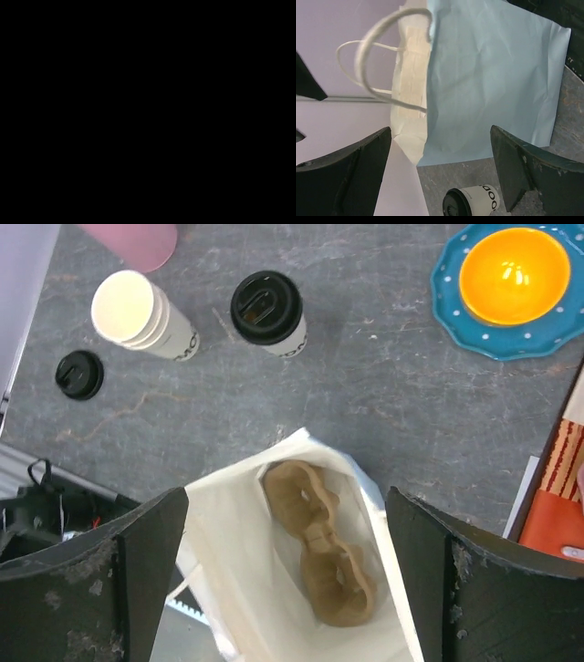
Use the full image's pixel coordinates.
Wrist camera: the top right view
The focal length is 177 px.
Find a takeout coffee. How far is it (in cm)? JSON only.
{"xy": [473, 203], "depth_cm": 37.1}
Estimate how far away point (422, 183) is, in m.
0.77
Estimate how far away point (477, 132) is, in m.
0.21
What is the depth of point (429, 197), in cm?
71.1
